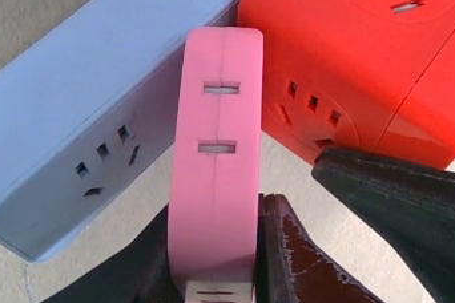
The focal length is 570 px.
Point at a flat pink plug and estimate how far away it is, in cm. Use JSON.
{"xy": [220, 130], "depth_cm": 11.0}
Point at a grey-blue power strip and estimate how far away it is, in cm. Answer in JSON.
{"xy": [85, 104], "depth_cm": 12.1}
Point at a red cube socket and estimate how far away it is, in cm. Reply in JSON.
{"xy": [393, 36], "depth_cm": 12.4}
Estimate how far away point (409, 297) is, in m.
0.33
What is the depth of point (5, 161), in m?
0.12
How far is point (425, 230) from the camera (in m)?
0.13
